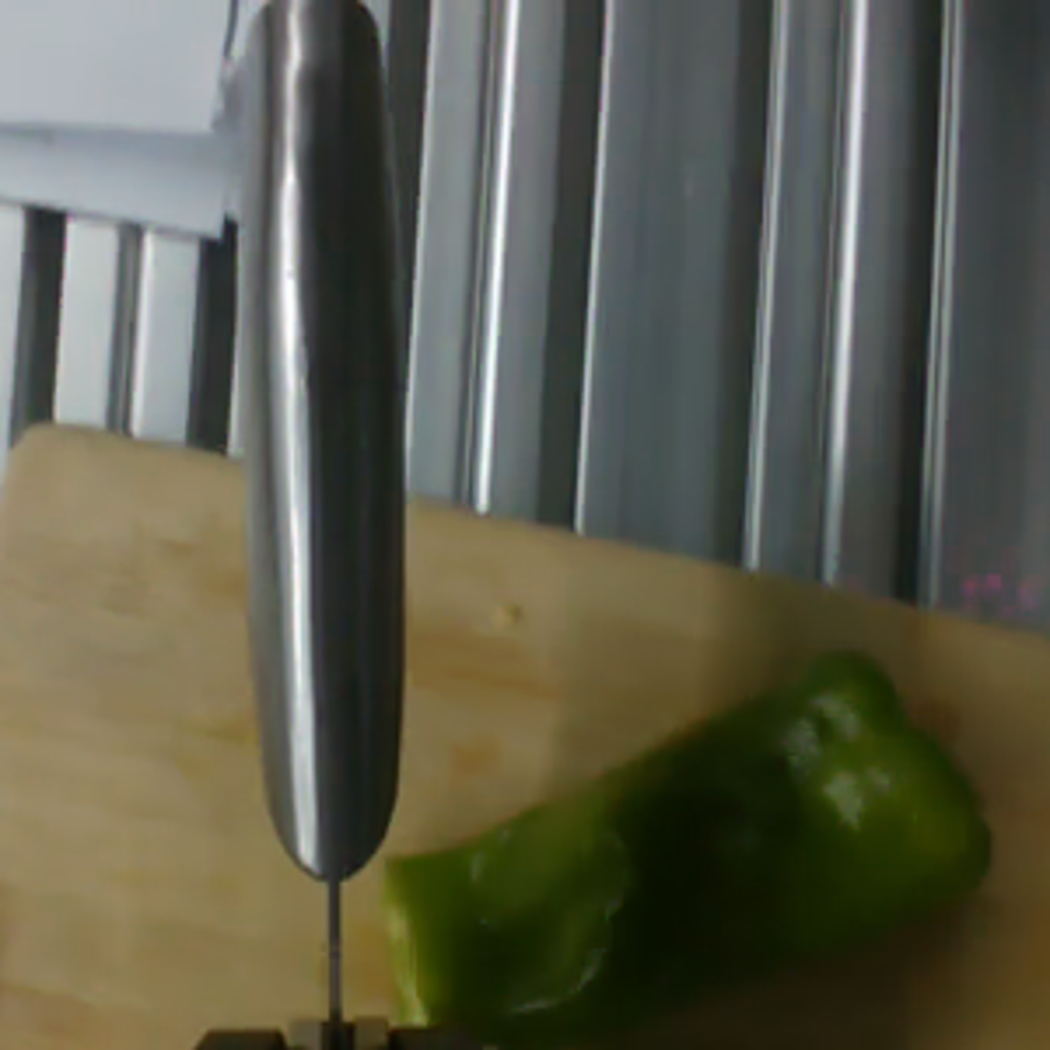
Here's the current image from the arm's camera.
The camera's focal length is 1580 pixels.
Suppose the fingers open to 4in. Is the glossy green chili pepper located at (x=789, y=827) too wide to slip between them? nope
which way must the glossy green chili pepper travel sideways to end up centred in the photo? left
